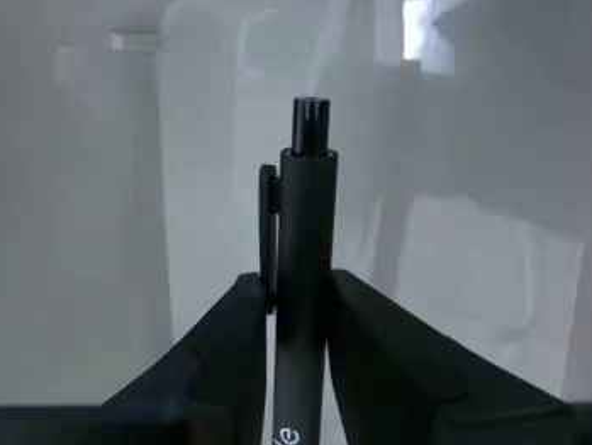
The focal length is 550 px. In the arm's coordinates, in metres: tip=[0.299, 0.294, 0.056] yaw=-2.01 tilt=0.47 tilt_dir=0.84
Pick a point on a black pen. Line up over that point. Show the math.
Black pen: at (297, 298)
Going straight down, the gripper lands at: (293, 297)
Offset right in the image ≈ 0.004 m
Offset up in the image ≈ 0.004 m
Image right, in the arm's axes = (cos(yaw), sin(yaw)) = (cos(-2.01), sin(-2.01)) = (-0.425, -0.905)
Image up, in the arm's axes = (-sin(yaw), cos(yaw)) = (0.905, -0.425)
Move = offset right · image right + offset up · image up = 0.004 · (-0.425, -0.905) + 0.004 · (0.905, -0.425) = (0.002, -0.005) m
New position = tip + move = (0.299, 0.294) + (0.002, -0.005) = (0.301, 0.289) m
Length of the move = √(0.002² + (-0.005)²) = 0.005 m
Lined up before the move (within 0.02 m)? 0.005 < 0.02, so yes
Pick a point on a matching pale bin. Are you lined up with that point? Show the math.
Matching pale bin: at (36, 145)
Going straight down, the gripper lands at: (293, 297)
Offset right in the image ≈ -0.069 m
Offset up in the image ≈ 0.027 m
Image right, in the arm's axes = (cos(yaw), sin(yaw)) = (cos(-2.01), sin(-2.01)) = (-0.425, -0.905)
Image up, in the arm's axes = (-sin(yaw), cos(yaw)) = (0.905, -0.425)
Move = offset right · image right + offset up · image up = -0.069 · (-0.425, -0.905) + 0.027 · (0.905, -0.425) = (0.054, 0.051) m
New position = tip + move = (0.299, 0.294) + (0.054, 0.051) = (0.353, 0.345) m
Length of the move = √(0.054² + 0.051²) = 0.074 m
Lined up (within 0.02 m)? 0.074 ≥ 0.02, so no
